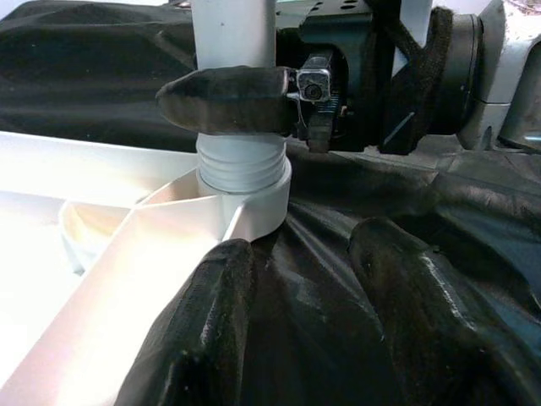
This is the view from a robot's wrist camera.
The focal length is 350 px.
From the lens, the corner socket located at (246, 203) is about 165 millimetres away.
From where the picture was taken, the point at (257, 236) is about 182 millimetres away.
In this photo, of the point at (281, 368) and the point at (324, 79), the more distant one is the point at (281, 368).
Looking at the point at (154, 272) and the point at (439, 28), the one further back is the point at (154, 272).
